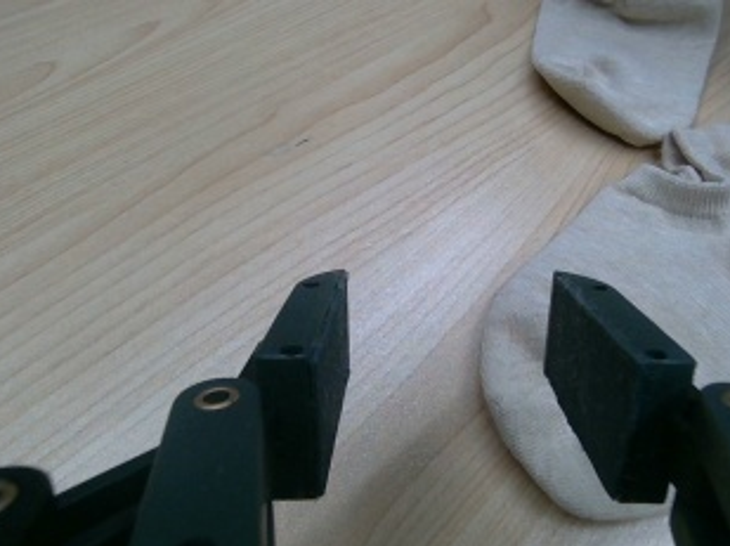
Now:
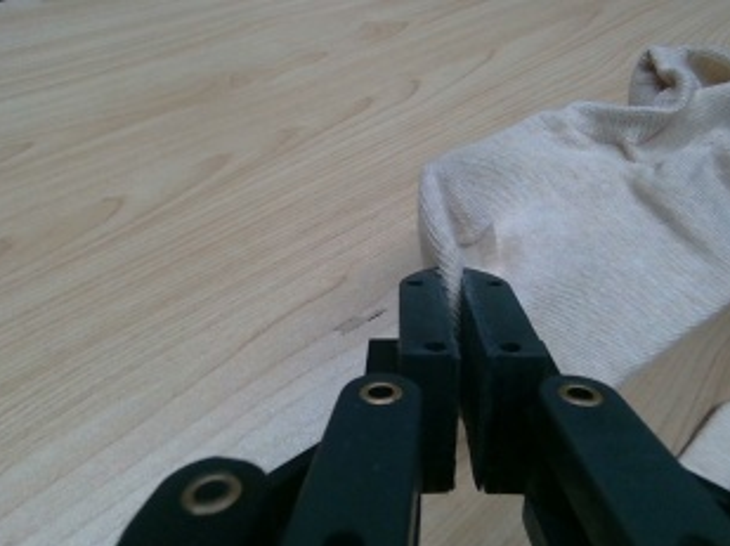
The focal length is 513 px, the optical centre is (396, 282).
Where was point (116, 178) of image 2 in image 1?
[48, 46]
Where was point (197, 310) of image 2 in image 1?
[137, 147]
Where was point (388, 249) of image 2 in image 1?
[314, 90]
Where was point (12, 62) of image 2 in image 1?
out of view
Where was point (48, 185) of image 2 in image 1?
out of view
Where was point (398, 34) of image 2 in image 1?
out of view
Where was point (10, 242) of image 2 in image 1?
out of view
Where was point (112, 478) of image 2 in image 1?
[72, 272]
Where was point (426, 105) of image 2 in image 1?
out of view
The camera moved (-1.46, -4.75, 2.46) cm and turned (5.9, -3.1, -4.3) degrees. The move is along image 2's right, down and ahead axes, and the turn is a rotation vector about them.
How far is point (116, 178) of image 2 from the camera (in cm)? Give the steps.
Same point in image 1: (48, 46)
Lens distortion: small
With the camera's turn undone = (48, 46) rotated by (-5.9, 3.1, 4.3) degrees = (116, 92)
Disparity in y = 92 − 178 = -86 px
Pixels from centre = 92 − 282 = -190 px
Depth = (focal length × move down − pixels from centre × move ahead) / disparity = (513 × (-4.75) − (-190) × 2.46) / (-86) = (-2436.75 − (-467.4)) / (-86) = -1969.35 / (-86) = 22.9 cm
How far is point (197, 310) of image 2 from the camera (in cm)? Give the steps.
Same point in image 1: (137, 147)
Lens distortion: small
With the camera's turn undone = (137, 147) rotated by (-5.9, 3.1, 4.3) degrees = (185, 188)
Disparity in y = 188 − 310 = -122 px
Pixels from centre = 188 − 282 = -94 px
Depth = (focal length × move down − pixels from centre × move ahead) / disparity = (513 × (-4.75) − (-94) × 2.46) / (-122) = (-2436.75 − (-231.24)) / (-122) = -2205.51 / (-122) = 18.1 cm
